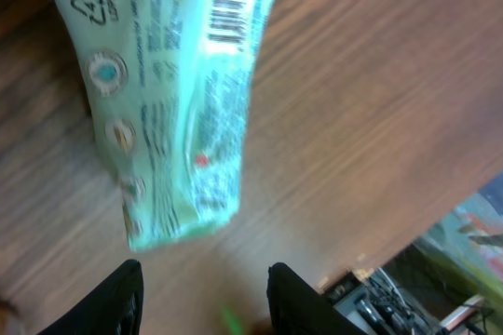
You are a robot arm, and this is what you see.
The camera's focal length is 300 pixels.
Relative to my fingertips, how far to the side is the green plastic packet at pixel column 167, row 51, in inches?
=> 0.5 in left
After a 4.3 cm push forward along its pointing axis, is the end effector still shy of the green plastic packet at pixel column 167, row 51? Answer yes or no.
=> No
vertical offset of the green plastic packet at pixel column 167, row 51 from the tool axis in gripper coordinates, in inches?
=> 2.5 in up
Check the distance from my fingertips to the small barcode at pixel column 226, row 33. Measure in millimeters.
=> 80 mm
